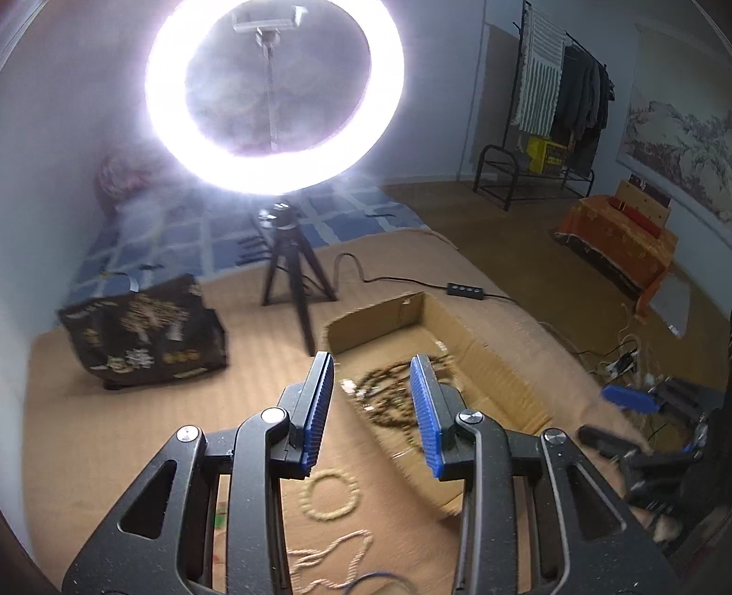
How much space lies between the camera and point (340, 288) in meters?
0.502

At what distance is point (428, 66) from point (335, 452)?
6.440 ft

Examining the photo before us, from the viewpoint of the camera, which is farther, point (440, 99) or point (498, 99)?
point (498, 99)

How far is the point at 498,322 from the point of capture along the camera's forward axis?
17.85 inches

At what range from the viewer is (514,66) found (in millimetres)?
1489

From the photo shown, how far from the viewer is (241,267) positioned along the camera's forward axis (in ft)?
1.786

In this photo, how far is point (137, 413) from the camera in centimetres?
27.7

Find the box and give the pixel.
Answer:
(499, 368)

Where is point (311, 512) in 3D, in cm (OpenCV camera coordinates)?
(-5.6, 21.9, 22.9)

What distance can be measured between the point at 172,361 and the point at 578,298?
1.409 meters

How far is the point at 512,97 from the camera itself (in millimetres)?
1288

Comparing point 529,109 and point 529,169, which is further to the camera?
point 529,169

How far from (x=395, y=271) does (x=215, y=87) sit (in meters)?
0.434

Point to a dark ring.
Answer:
[378, 580]

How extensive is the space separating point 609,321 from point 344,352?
4.024 feet

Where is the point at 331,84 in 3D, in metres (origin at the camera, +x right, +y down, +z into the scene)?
(-0.035, -0.210, 0.227)

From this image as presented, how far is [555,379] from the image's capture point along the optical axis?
0.365m

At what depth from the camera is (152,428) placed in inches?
10.54

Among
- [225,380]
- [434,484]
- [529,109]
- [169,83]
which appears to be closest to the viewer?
[169,83]
